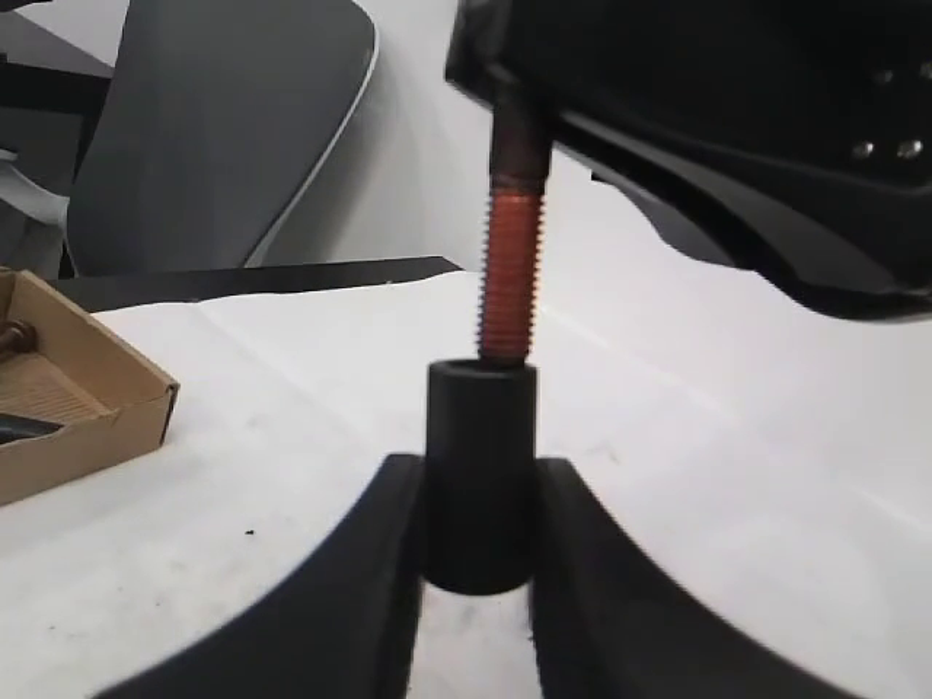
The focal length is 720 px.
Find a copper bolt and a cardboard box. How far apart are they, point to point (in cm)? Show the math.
Copper bolt: pixel (519, 163), depth ≈ 10.7 cm
Cardboard box: pixel (85, 382), depth ≈ 42.6 cm
Difference across the image ≈ 24.0 cm
Depth difference = 42.6 − 10.7 = 31.9 cm
Distance = √(difference across the image² + depth difference²) = √(24.0² + 31.9²) = 39.9 cm
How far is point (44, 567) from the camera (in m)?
0.307
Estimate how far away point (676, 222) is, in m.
0.144
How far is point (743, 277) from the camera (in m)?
0.696
